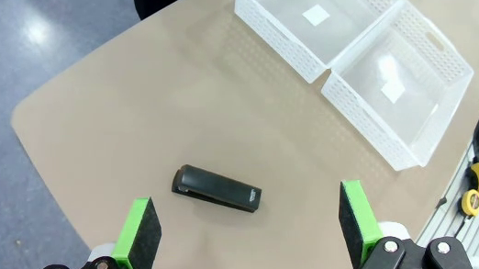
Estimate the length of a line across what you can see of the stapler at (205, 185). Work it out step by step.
True size ≈ 11.5 cm
Edge pixels: (174, 177), (259, 200)
Size in the image = √((259 - 174)² + (200 - 177)²) = 88 px
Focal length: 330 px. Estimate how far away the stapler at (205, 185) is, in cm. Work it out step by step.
Depth = focal length · true size / size in the image = 330 · 11.5 / 88 = 43.1 cm
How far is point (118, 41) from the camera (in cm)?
54.0
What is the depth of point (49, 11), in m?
1.63
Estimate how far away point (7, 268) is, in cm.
105.5
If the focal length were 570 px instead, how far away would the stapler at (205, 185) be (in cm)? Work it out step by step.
Depth = focal length · true size / size in the image = 570 · 11.5 / 88 = 74.5 cm
